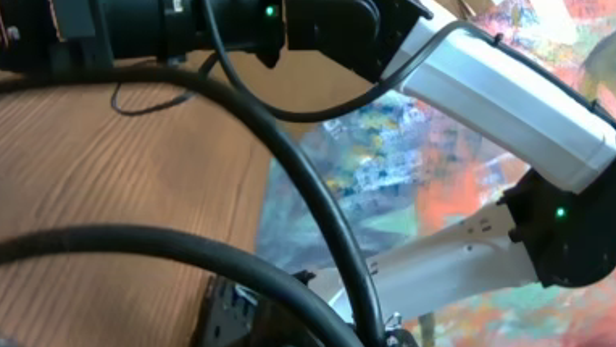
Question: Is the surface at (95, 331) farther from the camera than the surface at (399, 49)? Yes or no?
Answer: yes

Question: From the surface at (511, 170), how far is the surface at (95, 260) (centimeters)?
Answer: roughly 81.3 cm

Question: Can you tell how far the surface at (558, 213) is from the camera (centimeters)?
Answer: 38.1 cm or so.

